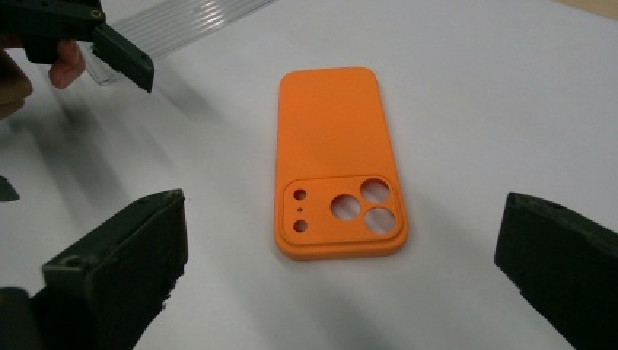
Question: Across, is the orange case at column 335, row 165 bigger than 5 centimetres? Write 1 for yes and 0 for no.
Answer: 1

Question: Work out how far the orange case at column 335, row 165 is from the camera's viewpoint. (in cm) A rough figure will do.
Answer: 20

